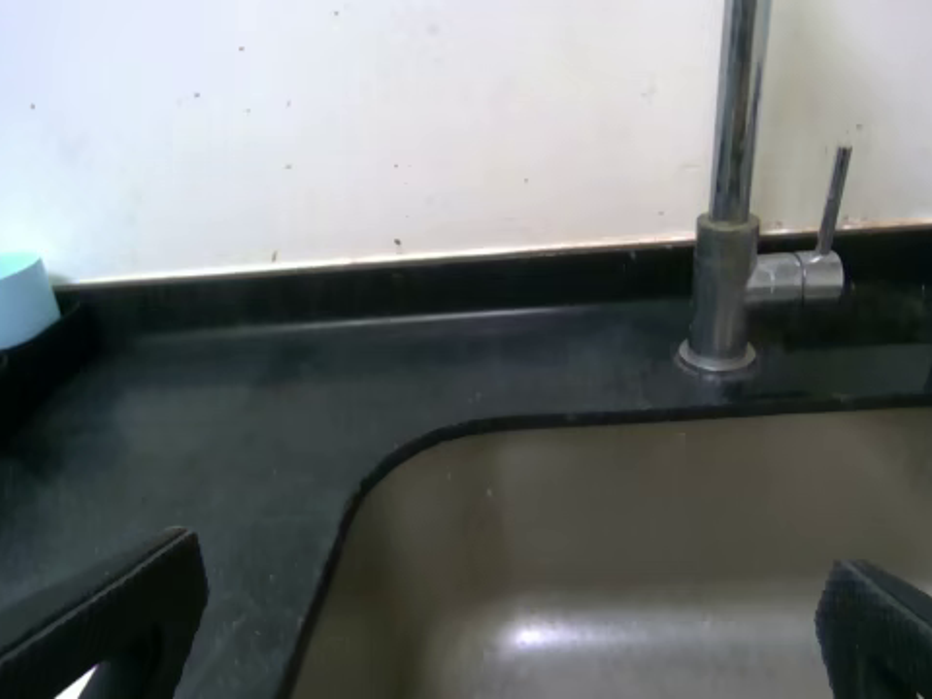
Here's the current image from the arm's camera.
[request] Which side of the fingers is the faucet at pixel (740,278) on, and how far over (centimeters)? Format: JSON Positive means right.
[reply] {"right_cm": 13.3}
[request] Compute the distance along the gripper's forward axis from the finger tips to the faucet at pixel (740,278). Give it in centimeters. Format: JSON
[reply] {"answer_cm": 29.4}
